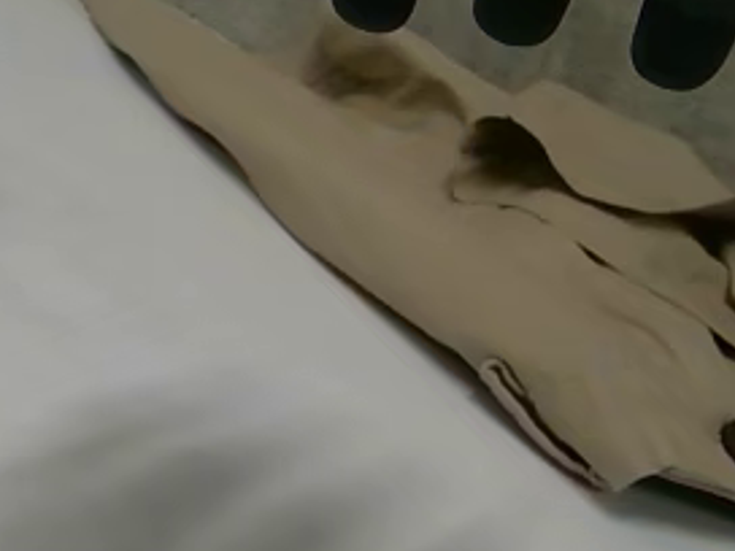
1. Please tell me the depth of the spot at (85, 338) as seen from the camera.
255 mm
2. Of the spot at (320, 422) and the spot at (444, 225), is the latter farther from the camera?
yep
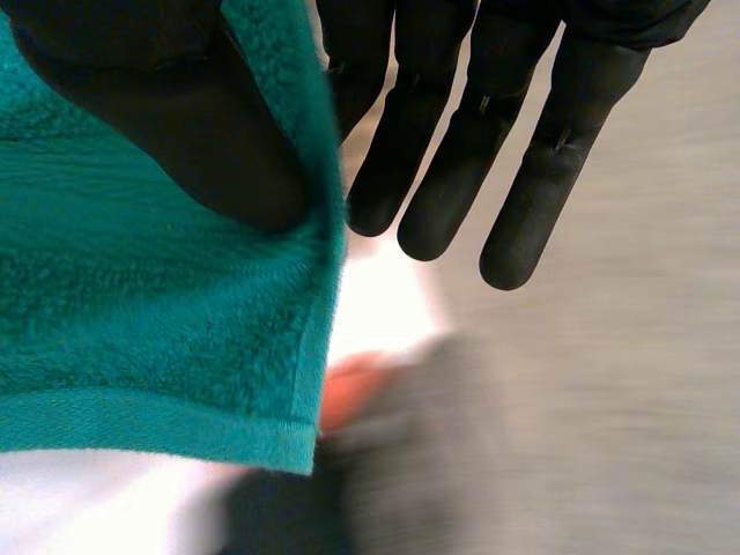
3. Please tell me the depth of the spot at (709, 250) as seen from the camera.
477 mm
